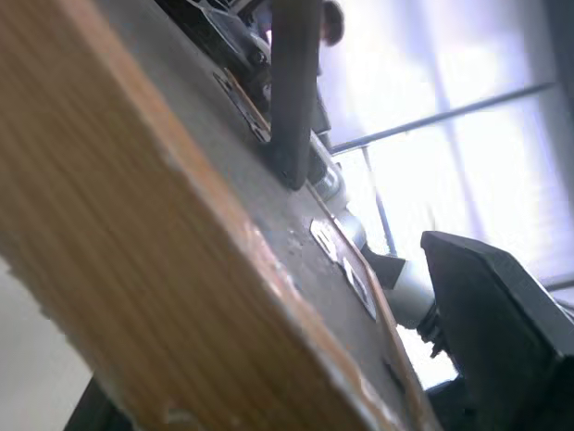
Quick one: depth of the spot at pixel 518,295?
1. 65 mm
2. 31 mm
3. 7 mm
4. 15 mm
1
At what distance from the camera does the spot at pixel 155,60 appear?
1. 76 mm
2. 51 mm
1
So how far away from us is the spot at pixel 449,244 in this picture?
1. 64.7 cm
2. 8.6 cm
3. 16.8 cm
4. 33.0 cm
2
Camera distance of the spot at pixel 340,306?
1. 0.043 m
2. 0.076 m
2
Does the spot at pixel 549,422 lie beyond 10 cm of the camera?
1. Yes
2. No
2
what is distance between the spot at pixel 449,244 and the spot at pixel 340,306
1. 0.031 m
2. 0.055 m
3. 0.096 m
1
